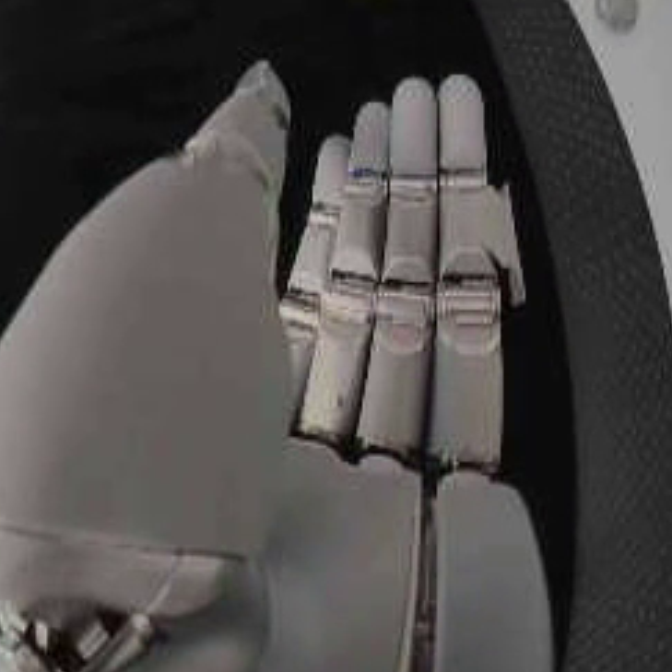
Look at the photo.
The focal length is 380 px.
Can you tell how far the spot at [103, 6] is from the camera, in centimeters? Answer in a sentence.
The depth of the spot at [103, 6] is 74.5cm.
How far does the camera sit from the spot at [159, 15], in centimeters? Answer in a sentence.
The estimated depth of the spot at [159, 15] from the camera is 74.5cm.
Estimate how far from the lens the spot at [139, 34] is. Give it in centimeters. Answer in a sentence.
From the viewpoint of this photo, the spot at [139, 34] is 74.0cm away.
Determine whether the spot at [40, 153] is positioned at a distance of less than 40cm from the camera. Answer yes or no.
No.
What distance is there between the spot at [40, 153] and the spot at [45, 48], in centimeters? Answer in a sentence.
Measured point to point, the spot at [40, 153] and the spot at [45, 48] are 32.2cm apart.
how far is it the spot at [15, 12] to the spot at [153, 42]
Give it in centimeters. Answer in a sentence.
The real-world distance between the spot at [15, 12] and the spot at [153, 42] is approximately 68.4cm.
